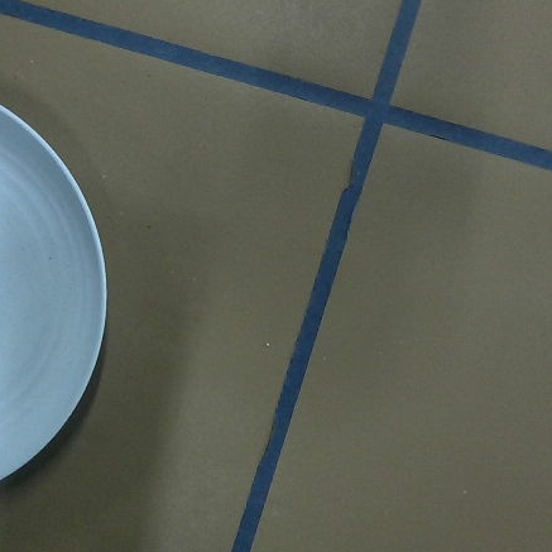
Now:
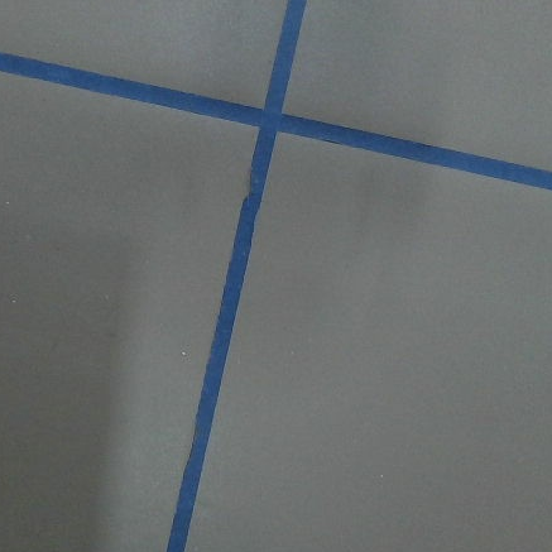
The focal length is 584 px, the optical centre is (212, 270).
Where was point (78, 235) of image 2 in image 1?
[171, 214]
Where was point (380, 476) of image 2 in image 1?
[463, 492]
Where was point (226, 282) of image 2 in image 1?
[318, 274]
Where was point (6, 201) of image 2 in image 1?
[103, 175]
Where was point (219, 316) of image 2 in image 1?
[307, 309]
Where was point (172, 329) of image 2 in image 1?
[258, 318]
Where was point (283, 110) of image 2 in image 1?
[391, 101]
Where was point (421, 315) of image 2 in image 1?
[520, 325]
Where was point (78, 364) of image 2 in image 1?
[160, 346]
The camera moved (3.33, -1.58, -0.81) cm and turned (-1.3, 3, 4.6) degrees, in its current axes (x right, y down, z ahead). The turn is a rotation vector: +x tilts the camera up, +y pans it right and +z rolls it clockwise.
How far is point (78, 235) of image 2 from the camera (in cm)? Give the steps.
In image 1: (171, 214)
Lens distortion: small
Corrected for the turn = (171, 214) rotated by (1.3, -3, -4.6) degrees = (135, 205)
Parallax in x = 135 − 78 = 57 px
Pixels from centre = 135 − 212 = -77 px
Depth = (focal length × move right − pixels from centre × move ahead) / parallax = (584 × 3.33 − (-77) × (-0.81)) / 57 = (1944.72 − 62.37) / 57 = 1882.35 / 57 = 33.0 cm
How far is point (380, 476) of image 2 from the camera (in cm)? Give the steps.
In image 1: (463, 492)
Lens distortion: small
Corrected for the turn = (463, 492) rotated by (1.3, -3, -4.6) degrees = (442, 453)
Parallax in x = 442 − 380 = 62 px
Pixels from centre = 442 − 212 = 230 px
Depth = (focal length × move right − pixels from centre × move ahead) / parallax = (584 × 3.33 − 230 × (-0.81)) / 62 = (1944.72 − (-186.3)) / 62 = 2131.02 / 62 = 34.4 cm
